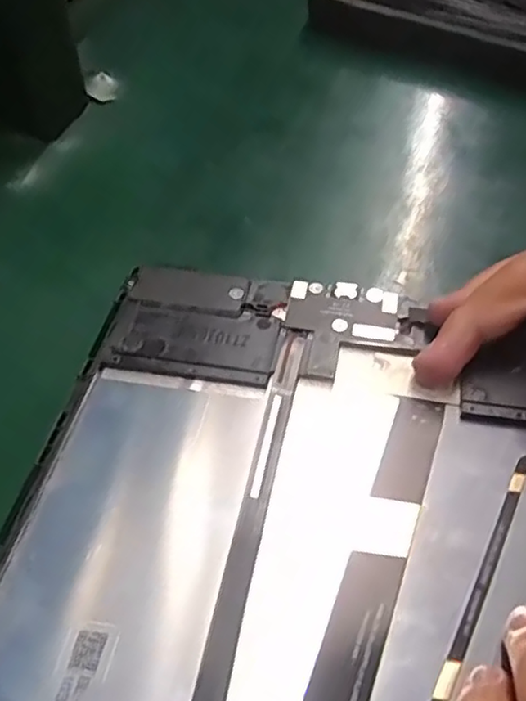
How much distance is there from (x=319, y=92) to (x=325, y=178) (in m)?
0.078

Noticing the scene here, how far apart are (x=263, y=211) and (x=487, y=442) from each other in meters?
0.152

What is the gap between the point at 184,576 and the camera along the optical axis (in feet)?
0.537

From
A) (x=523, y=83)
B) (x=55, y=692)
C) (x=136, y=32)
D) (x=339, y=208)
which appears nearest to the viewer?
(x=55, y=692)

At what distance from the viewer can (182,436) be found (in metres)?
0.188

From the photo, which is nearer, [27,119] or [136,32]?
[27,119]

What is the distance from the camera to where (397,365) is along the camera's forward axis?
197 millimetres

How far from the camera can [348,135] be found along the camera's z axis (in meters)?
0.328

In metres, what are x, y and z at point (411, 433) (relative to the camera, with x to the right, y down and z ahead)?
(0.043, 0.023, 0.184)

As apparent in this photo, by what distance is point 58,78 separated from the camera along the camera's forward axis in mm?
304

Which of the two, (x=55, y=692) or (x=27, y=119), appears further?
(x=27, y=119)

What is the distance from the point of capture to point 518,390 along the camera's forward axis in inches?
7.43

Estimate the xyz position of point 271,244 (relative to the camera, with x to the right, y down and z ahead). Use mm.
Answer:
(4, -46, 275)

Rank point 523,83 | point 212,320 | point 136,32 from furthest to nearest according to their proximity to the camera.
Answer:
point 136,32, point 523,83, point 212,320

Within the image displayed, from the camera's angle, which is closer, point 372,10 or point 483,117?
point 483,117

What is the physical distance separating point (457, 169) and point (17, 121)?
0.211 m

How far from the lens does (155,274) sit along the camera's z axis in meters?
0.221

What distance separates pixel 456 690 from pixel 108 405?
0.116 meters

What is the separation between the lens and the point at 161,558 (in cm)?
16.7

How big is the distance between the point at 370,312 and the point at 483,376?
4.2 centimetres

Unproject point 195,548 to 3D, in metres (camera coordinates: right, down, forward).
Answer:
(-0.016, 0.048, 0.167)

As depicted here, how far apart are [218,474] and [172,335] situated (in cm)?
4.8

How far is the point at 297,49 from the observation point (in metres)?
0.376
